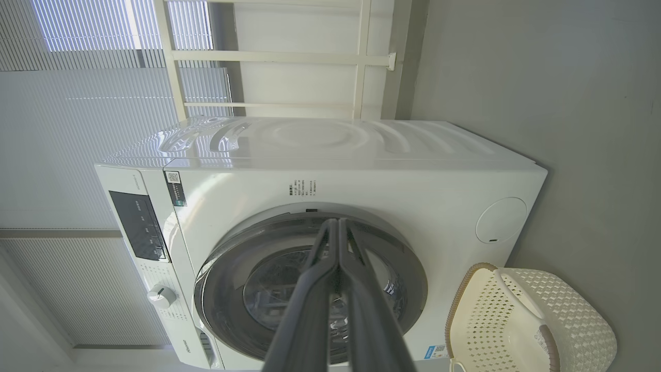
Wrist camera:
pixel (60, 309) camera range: 150 centimetres
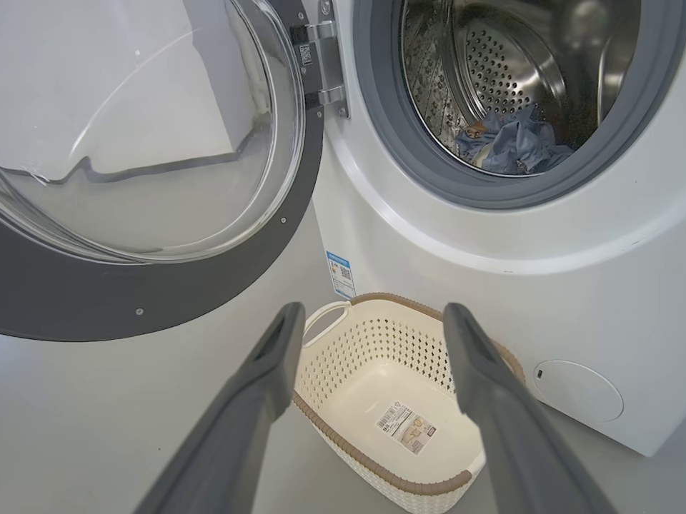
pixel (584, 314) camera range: 35 centimetres
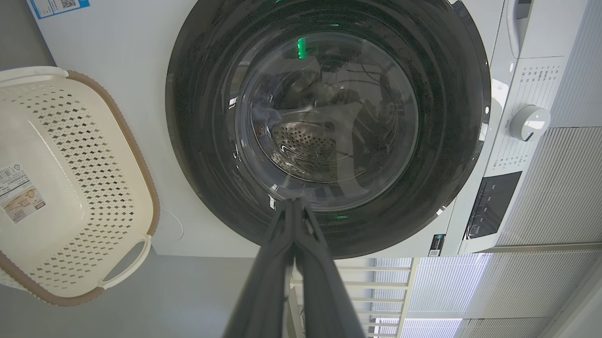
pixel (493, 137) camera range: 34 centimetres
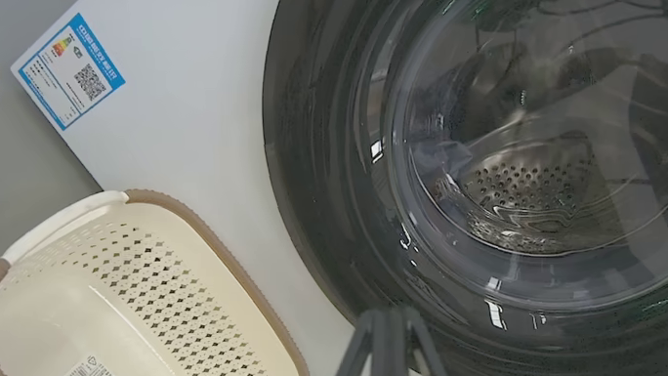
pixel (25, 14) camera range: 56 centimetres
